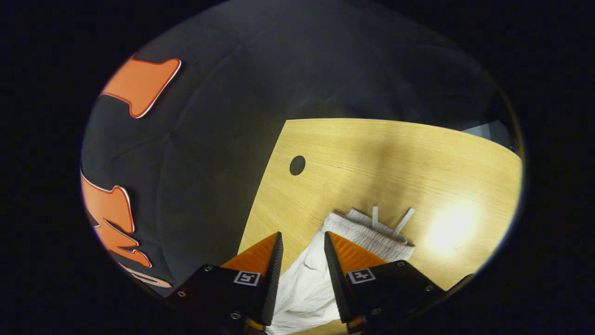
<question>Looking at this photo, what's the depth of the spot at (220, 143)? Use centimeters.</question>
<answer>36.3cm</answer>
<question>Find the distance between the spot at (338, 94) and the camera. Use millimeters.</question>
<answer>491mm</answer>
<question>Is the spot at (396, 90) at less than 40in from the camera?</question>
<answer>Yes</answer>
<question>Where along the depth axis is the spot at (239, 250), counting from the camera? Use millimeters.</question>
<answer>481mm</answer>
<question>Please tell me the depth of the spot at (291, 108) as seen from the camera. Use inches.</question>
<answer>19.0in</answer>
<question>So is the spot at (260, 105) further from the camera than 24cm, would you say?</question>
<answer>Yes</answer>
